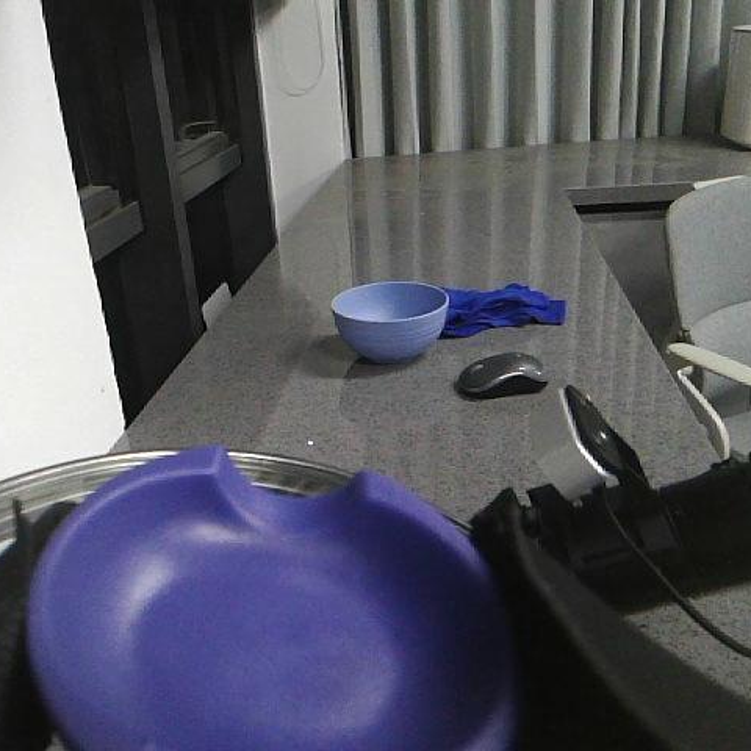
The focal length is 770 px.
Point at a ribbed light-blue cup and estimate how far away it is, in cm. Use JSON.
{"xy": [407, 327], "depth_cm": 89.8}
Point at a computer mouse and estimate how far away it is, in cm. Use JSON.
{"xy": [507, 374], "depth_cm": 82.9}
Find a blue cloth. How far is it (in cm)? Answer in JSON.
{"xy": [476, 312], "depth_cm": 102.2}
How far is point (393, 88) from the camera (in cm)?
242.1
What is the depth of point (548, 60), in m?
2.271
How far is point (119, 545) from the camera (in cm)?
9.1
